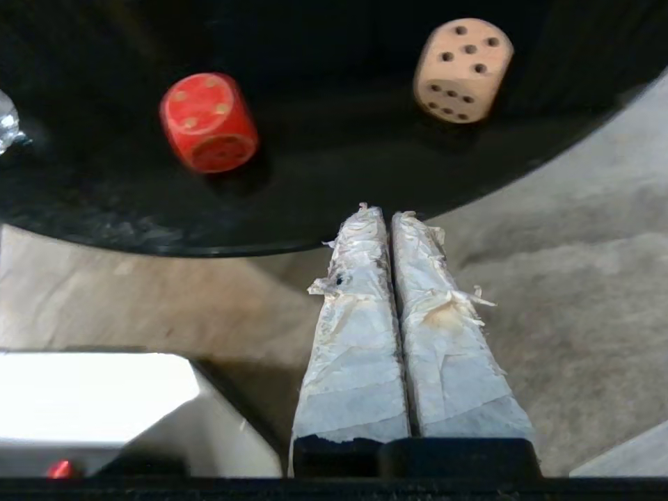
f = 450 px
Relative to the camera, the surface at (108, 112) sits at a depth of 356 mm.
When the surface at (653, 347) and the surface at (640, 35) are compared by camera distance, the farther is the surface at (653, 347).
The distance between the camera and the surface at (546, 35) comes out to 336 mm.
